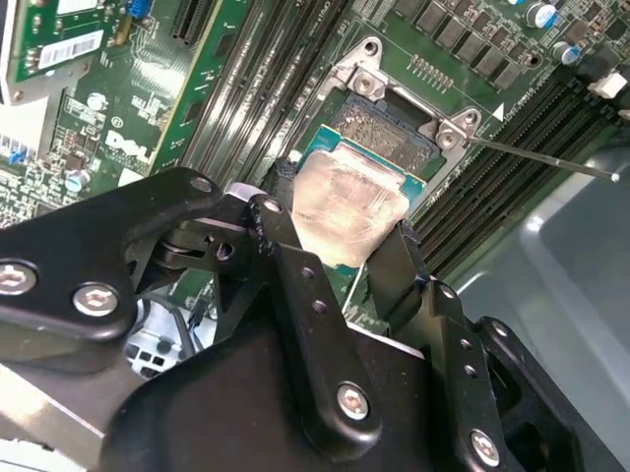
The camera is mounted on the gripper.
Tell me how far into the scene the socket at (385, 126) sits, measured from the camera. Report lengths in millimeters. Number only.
177
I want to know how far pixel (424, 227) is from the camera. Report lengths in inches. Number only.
8.2
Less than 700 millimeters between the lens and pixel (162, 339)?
Yep.
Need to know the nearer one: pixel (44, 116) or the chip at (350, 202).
chip at (350, 202)
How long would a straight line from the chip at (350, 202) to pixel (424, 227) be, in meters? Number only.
0.082
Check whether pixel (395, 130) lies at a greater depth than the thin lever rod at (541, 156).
Yep.
